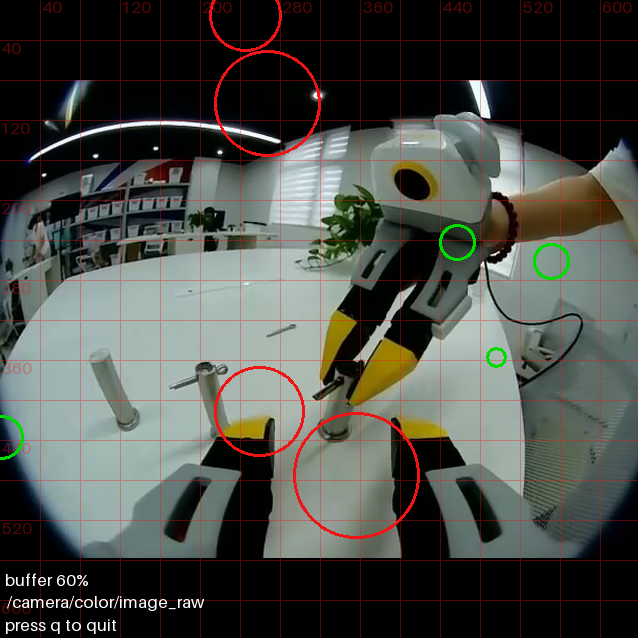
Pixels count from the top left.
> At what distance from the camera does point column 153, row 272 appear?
Roughly 52.7 cm.
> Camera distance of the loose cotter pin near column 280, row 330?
It's roughly 30.9 cm from the lens.
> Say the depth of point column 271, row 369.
It's 22.4 cm away.
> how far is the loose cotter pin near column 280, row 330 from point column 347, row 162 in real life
About 338.9 cm, straight-line.
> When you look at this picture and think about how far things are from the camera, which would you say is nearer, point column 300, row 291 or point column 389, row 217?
Point column 389, row 217.
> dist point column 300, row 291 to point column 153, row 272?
48.3 cm or so.
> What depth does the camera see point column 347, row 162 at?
Around 267.8 cm.
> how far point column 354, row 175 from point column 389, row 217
Around 323.2 cm, point to point.
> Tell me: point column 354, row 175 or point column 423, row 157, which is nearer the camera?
The closer one is point column 423, row 157.
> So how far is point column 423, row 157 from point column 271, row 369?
Straight line: 22.4 cm.
